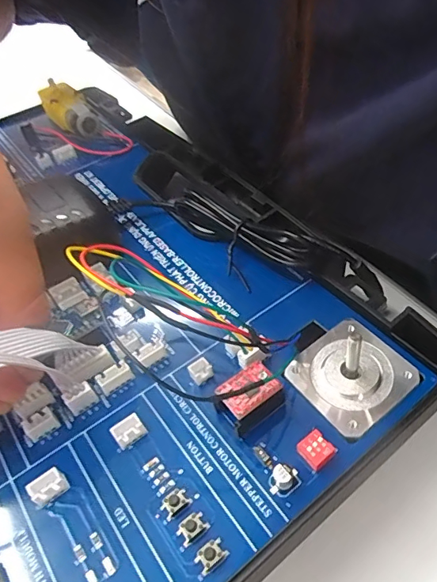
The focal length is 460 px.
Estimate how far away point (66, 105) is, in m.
0.310
